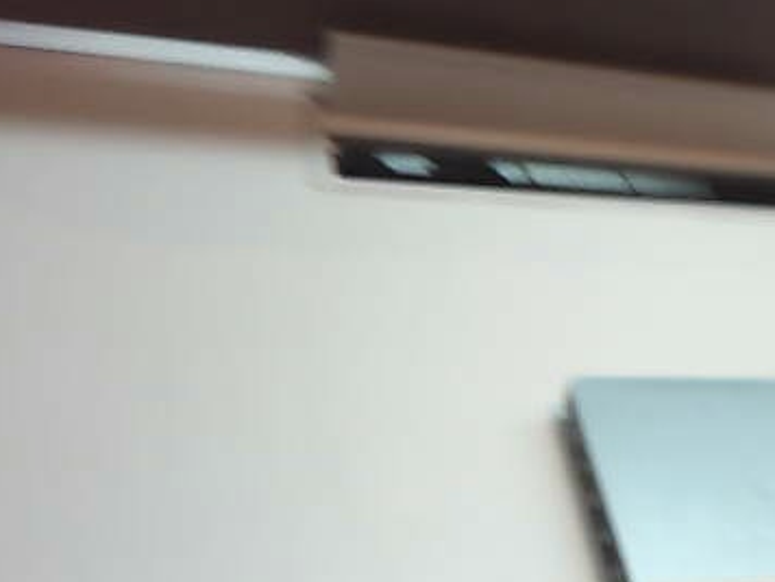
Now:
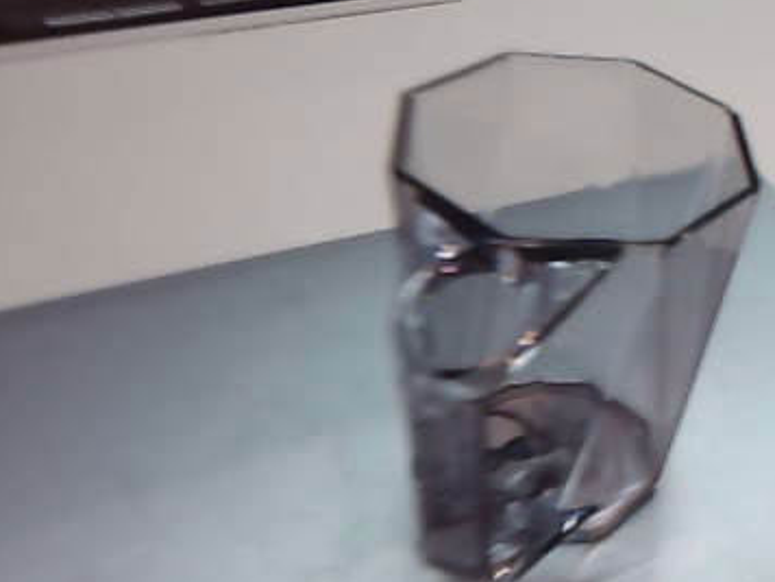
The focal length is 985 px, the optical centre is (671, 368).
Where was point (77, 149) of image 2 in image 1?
[647, 282]
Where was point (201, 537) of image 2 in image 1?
out of view
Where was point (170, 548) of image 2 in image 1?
out of view
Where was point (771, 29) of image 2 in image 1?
out of view
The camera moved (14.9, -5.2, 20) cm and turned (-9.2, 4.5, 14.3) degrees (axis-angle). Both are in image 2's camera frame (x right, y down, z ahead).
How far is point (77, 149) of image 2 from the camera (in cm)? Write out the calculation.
Match in image 1: (647, 282)
Lens distortion: small
Without the rotation = (647, 282) rotated by (9.2, -4.5, -14.3) degrees = (527, 138)
Disparity in x = 527 - 77 = 450 px
Pixels from centre = 527 - 671 = -144 px
Depth = (focal length * move right - pixels from centre * move ahead) / disparity = (985 * 14.9 - (-144) * 20) / 450 = (14676.5 - (-2880)) / 450 = 17556.5 / 450 = 39.0 cm
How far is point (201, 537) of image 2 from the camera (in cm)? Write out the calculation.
Match in image 1: out of view, so can't triangulate
Estimated depth ≈ 24.8 cm
